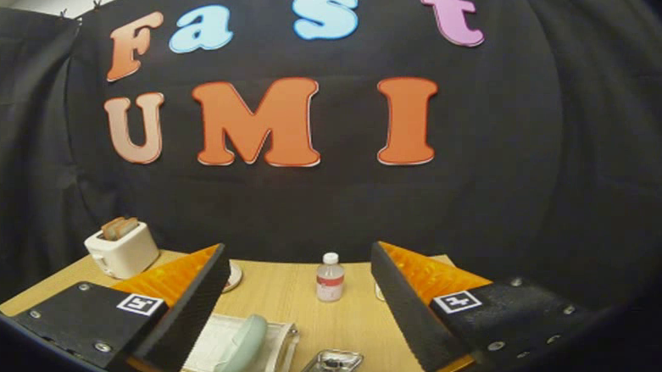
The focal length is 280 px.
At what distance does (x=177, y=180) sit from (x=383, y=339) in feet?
2.641

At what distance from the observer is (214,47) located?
2.234 feet

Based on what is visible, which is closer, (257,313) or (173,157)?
(257,313)

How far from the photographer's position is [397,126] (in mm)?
743

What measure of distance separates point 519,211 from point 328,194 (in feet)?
2.179

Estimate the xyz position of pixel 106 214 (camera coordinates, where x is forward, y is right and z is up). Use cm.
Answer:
(85.4, -89.4, -17.2)

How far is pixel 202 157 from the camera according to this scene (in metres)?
0.791

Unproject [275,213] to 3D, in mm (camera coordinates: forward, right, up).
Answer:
(836, -166, -101)

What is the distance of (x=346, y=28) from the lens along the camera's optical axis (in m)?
0.662

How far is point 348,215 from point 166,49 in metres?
0.849

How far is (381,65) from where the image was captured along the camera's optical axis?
0.694 metres

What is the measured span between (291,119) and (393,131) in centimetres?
29.0

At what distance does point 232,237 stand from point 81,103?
0.880 metres

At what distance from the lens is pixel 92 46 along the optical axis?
0.660 m

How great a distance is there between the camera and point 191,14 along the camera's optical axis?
25.26 inches

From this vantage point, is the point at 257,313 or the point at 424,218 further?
the point at 424,218

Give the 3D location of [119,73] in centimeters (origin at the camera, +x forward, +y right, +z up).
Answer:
(70.8, -75.7, 44.9)

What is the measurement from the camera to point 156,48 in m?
0.678

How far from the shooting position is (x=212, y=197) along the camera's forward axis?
832 mm

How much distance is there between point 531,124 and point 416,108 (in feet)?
1.421
